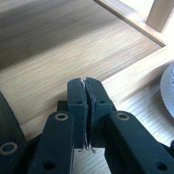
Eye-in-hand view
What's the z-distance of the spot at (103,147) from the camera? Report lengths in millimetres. Depth: 83 mm.
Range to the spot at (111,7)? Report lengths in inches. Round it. 7 in or so.
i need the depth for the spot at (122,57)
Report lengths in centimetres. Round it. Depth: 15 cm.
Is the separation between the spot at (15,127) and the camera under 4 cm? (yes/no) no
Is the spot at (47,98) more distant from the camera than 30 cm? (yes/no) no
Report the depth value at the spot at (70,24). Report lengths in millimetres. Depth: 176 mm.
